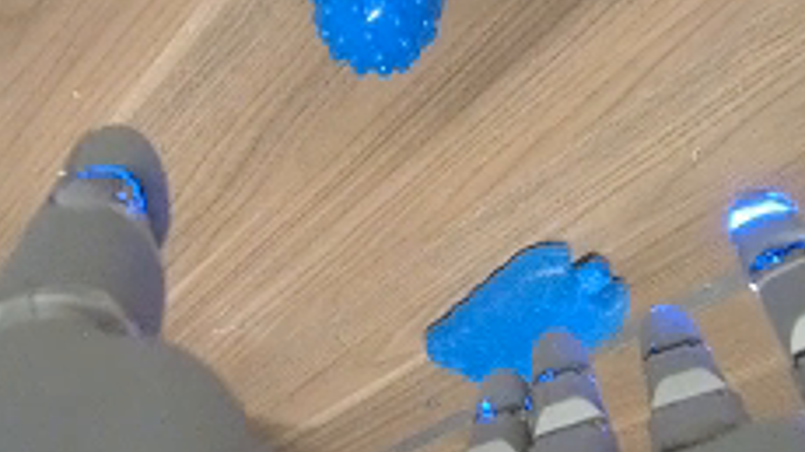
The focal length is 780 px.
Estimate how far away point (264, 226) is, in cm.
52.4
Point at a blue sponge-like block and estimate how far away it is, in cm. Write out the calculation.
Position in the image: (554, 292)
Endpoints: (429, 346), (616, 277)
Apparent span = √((616 - 429)² + (346 - 277)²) = 199 px
True span ≈ 14.1 cm
Distance from the camera = focal length × true span / apparent span = 780 × 14.1 / 199 = 55.3 cm
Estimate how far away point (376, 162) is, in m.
0.475
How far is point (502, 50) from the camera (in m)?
0.409
